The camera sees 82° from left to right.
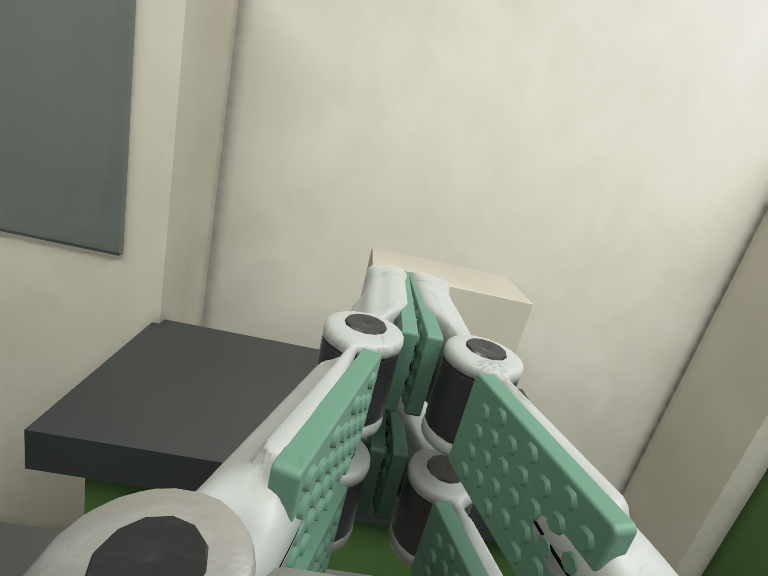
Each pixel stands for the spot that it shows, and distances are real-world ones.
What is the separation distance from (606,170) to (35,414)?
1.841 metres

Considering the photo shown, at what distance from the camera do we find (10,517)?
4.401 feet

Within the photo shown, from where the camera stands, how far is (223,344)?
3.709ft

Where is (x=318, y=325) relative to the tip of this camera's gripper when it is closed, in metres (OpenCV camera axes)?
(-0.232, 0.109, 1.422)

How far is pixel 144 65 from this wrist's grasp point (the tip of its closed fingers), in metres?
1.108

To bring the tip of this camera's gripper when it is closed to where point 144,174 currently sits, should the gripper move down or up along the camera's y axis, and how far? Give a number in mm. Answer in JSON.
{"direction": "up", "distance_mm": 289}

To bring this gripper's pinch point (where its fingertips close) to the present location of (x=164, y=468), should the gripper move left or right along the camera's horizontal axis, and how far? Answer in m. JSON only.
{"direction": "left", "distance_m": 0.380}

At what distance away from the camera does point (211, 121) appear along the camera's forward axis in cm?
121.7

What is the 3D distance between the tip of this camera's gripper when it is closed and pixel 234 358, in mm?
1033

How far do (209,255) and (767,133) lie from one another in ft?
5.979

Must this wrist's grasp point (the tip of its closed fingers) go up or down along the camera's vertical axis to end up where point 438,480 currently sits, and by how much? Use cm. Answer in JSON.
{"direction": "down", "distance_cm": 1.8}

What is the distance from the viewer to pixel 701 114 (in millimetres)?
1362

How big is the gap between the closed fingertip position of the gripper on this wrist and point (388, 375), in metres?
0.043

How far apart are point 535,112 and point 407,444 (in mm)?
1437

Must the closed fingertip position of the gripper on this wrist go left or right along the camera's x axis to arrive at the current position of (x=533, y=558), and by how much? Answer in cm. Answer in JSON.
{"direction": "right", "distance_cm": 1.9}

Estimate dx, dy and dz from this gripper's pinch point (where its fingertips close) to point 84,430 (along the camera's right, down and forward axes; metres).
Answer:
(-0.515, 0.221, 0.628)

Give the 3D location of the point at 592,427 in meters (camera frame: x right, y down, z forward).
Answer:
(0.814, 0.545, 1.723)

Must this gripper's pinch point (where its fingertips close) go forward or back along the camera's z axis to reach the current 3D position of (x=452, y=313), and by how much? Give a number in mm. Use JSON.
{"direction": "back", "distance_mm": 20}

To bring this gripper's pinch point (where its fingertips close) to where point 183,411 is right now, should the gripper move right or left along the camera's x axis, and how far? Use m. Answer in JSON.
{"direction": "left", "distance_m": 0.392}

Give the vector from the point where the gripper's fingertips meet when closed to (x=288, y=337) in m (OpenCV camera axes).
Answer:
(-0.340, 0.152, 1.433)
